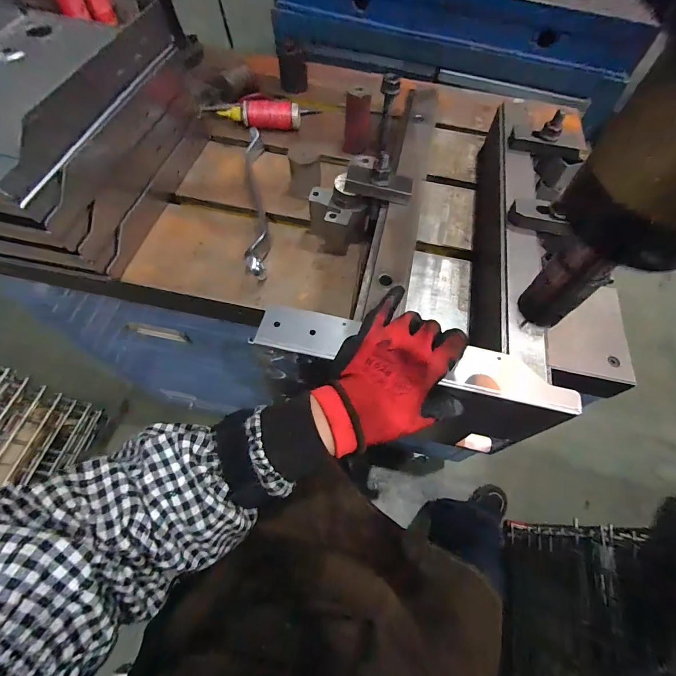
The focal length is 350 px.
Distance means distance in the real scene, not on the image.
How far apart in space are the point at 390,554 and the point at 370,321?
1.558ft

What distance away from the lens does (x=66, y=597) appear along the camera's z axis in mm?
204

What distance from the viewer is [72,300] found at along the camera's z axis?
0.876 m

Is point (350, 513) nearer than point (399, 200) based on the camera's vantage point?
No

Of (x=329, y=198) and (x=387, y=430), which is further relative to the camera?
(x=329, y=198)

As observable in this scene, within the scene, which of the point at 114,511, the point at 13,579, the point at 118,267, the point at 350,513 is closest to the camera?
the point at 13,579

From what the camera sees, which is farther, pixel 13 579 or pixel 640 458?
pixel 640 458

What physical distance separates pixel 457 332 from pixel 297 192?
32.8 centimetres

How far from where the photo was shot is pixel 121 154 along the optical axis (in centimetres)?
41.1

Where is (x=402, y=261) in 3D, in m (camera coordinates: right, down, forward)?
(0.073, -0.085, 0.375)

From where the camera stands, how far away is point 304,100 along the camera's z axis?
2.157 feet

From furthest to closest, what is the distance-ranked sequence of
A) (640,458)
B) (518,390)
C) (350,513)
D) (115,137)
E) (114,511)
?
(640,458) → (350,513) → (115,137) → (518,390) → (114,511)

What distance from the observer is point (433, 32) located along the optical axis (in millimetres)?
649

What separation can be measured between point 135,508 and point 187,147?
0.495 metres

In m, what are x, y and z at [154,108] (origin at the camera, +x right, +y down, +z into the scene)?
(-0.231, -0.293, 0.444)

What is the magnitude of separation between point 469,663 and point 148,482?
1.555ft

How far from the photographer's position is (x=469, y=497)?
105.5 centimetres

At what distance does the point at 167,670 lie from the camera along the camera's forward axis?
37.9cm

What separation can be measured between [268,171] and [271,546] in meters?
0.563

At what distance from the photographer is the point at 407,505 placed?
1.052 metres

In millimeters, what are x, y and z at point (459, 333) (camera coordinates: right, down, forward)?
(115, -5, 320)

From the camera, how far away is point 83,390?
0.984 metres

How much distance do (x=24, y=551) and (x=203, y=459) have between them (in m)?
0.095
